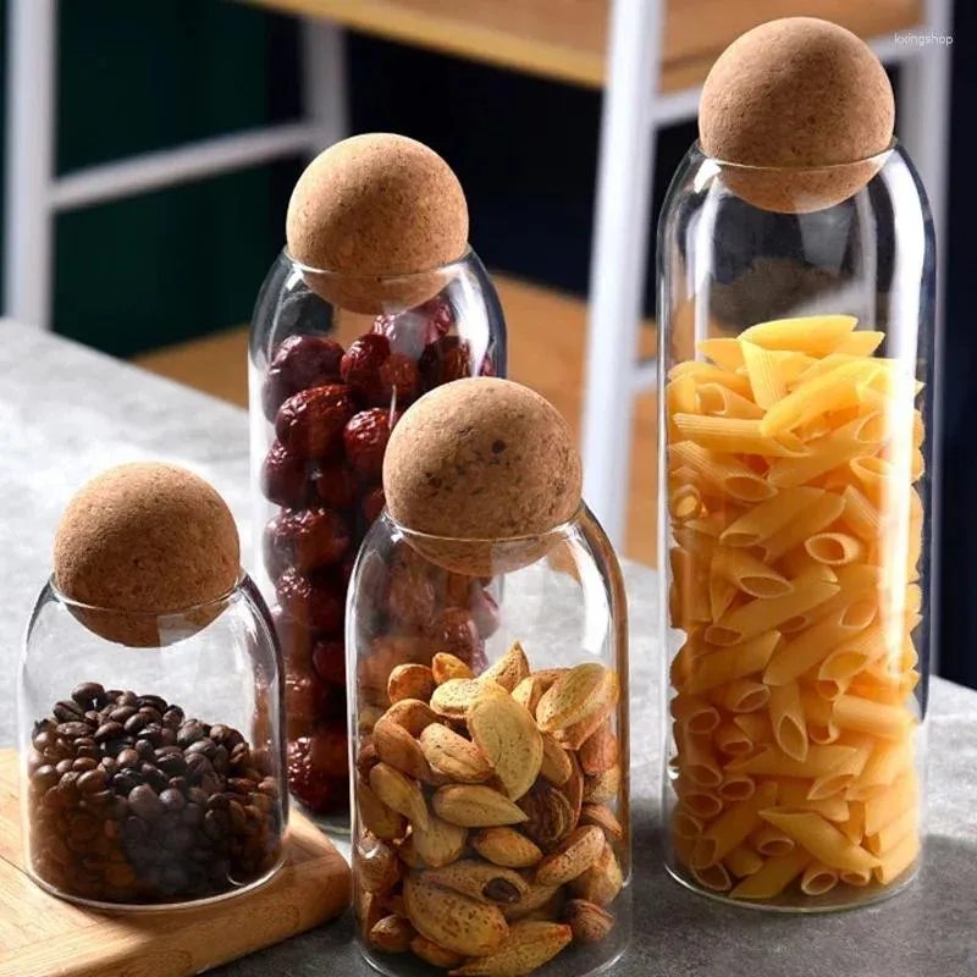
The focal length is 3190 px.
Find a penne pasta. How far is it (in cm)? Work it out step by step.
Pixel: (737, 436)
Edges: (672, 420), (809, 452)
Apparent size = sqrt((809 - 672)**2 + (452 - 420)**2) = 141 px
Actual size ~ 4.4 cm
Depth = focal length * actual size / apparent size = 3190 * 4.4 / 141 = 99.5 cm
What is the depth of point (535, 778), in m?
0.96
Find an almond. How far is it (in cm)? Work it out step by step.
Pixel: (507, 741)
Edges: (487, 696), (528, 789)
Apparent size = sqrt((528 - 487)**2 + (789 - 696)**2) = 102 px
Actual size ~ 3.0 cm
Depth = focal length * actual size / apparent size = 3190 * 3.0 / 102 = 93.8 cm
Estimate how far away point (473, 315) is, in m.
1.06
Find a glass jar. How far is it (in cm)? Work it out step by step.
Pixel: (799, 530)
Edges: (793, 170), (793, 909)
Apparent size = 909 - 170 = 739 px
Actual size ~ 23.5 cm
Depth = focal length * actual size / apparent size = 3190 * 23.5 / 739 = 101.4 cm
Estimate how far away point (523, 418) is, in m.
0.94
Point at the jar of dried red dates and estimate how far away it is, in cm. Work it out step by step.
Pixel: (343, 459)
Edges: (294, 791), (377, 279)
Apparent size = sqrt((377 - 294)**2 + (791 - 279)**2) = 519 px
Actual size ~ 17.2 cm
Depth = focal length * actual size / apparent size = 3190 * 17.2 / 519 = 105.7 cm
